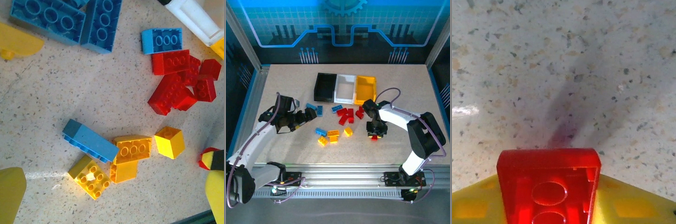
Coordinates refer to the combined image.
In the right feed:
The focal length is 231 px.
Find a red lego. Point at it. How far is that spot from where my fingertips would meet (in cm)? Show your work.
Where the fingertips would meet: pixel (550, 187), depth: about 9.3 cm
Red lego: pixel (549, 184), depth: about 7.5 cm
Forward = object depth - fingertip depth = 7.5 - 9.3 = -1.8 cm
Right of the fingertips: about -0.1 cm
Down from the fingertips: about -0.8 cm
Total distance = sqrt(forward^2 + right^2 + down^2) = sqrt((-1.8)^2 + (-0.1)^2 + (-0.8)^2) = 2.0 cm
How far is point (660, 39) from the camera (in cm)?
8.0
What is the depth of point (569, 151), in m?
0.074
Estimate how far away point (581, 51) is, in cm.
8.1
